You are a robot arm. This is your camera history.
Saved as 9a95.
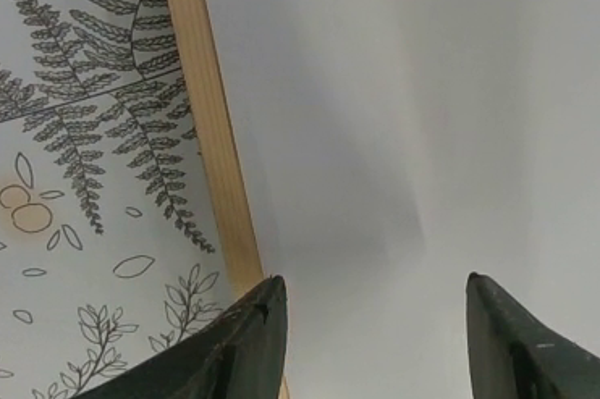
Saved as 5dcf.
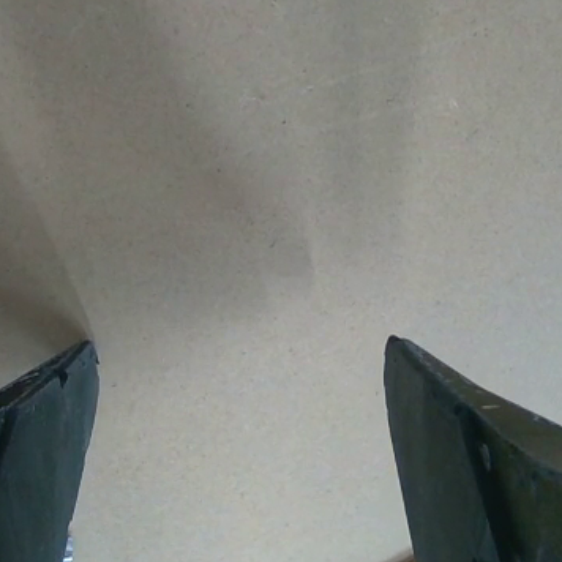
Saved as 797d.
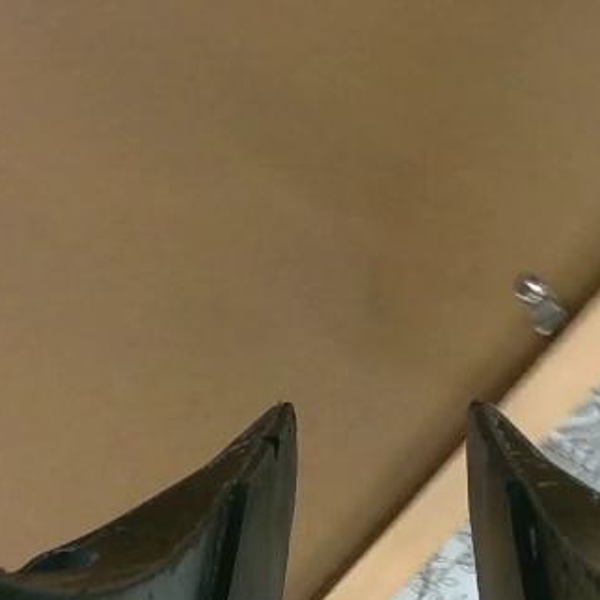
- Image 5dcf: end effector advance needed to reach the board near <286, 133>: 4 cm
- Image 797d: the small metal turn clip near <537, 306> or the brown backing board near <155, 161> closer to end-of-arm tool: The small metal turn clip
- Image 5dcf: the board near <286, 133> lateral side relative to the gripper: Right
